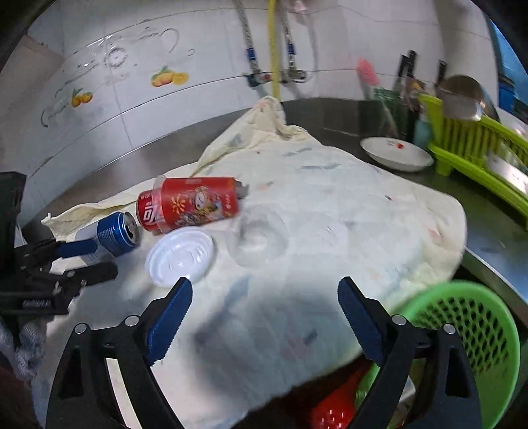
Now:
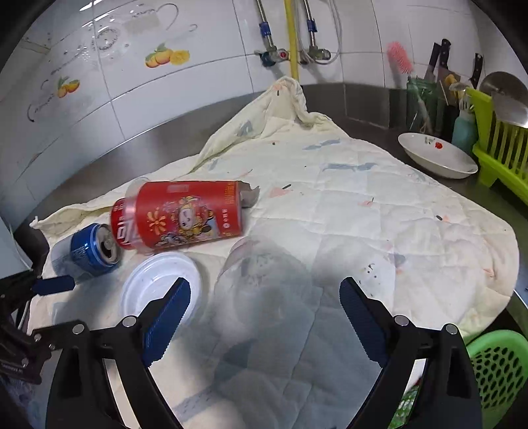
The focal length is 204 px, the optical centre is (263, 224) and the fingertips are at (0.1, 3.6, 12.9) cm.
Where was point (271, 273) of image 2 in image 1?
[260, 237]
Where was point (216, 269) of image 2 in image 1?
[221, 238]
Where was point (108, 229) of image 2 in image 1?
[131, 216]
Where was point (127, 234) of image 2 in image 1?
[152, 216]
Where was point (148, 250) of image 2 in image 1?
[166, 230]
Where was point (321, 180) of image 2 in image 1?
[296, 178]
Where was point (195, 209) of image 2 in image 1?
[206, 194]
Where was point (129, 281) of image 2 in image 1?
[151, 253]
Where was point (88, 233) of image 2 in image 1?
[114, 218]
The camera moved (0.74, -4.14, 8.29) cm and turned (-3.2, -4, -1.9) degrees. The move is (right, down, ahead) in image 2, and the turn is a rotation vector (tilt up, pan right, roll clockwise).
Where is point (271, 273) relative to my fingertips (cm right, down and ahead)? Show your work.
Match in image 1: (260, 237)
Lens distortion: small
Corrected for the turn = (260, 237) rotated by (3.2, 4, 1.9) degrees = (274, 226)
Parallax in y = 226 − 273 = -47 px
Pixels from centre = 226 − 224 = 2 px
Depth = (focal length × move down − pixels from centre × move ahead) ÷ parallax = (204 × (-4.14) − 2 × 8.29) ÷ (-47) = (-844.56 − 16.58) ÷ (-47) = -861.14 ÷ (-47) = 18.3 cm
Right of the camera = (x − centre x) × depth ÷ focal length = (271 − 263) × 18.3 ÷ 204 = 0.7 cm
Down from the camera = (y − centre y) × depth ÷ focal length = (273 − 224) × 18.3 ÷ 204 = 4.4 cm
From the fingertips = (right, down, depth) − fingertips = (0.7, 4.4, 18.3) − (0.1, 3.6, 12.9) = (0.6, 0.8, 5.4) cm
Would closing now pinch that exact spot? no
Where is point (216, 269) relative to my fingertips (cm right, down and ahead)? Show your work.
Match in image 1: (221, 238)
Lens distortion: small
Corrected for the turn = (221, 238) rotated by (3.2, 4, 1.9) degrees = (235, 225)
Parallax in y = 225 − 269 = -44 px
Pixels from centre = 225 − 224 = 1 px
Depth = (focal length × move down − pixels from centre × move ahead) ÷ parallax = (204 × (-4.14) − 1 × 8.29) ÷ (-44) = (-844.56 − 8.29) ÷ (-44) = -852.85 ÷ (-44) = 19.4 cm
Right of the camera ≈ -4.6 cm
Down from the camera ≈ 4.4 cm
From the fingertips = (right, down, depth) − fingertips = (-4.6, 4.4, 19.4) − (0.1, 3.6, 12.9) = (-4.7, 0.8, 6.5) cm
Would closing now pinch that exact spot? no
